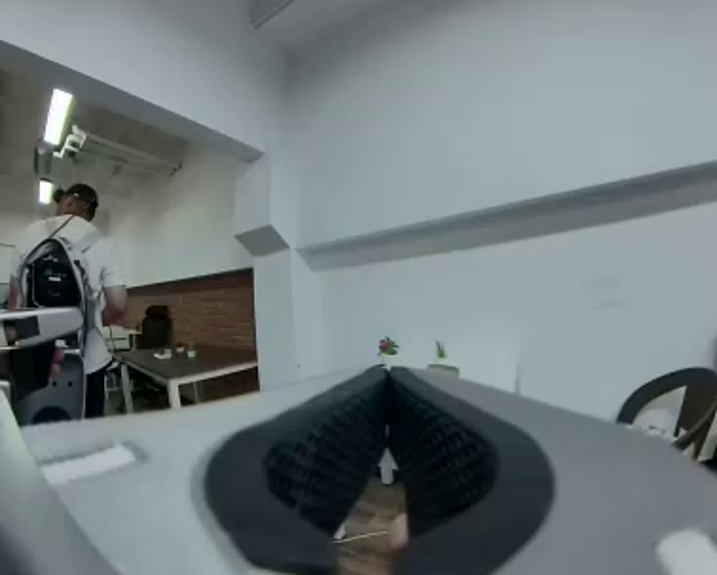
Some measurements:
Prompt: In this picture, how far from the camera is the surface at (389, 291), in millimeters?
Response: Looks like 1700 millimeters.

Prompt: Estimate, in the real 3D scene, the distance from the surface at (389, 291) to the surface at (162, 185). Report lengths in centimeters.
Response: About 379.0 centimeters, straight-line.

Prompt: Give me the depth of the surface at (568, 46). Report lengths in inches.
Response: 35.0 inches.

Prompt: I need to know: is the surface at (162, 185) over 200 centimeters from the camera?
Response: Yes.

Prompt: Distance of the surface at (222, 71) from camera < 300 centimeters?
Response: Yes.

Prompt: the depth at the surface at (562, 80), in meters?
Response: Looks like 0.942 meters.

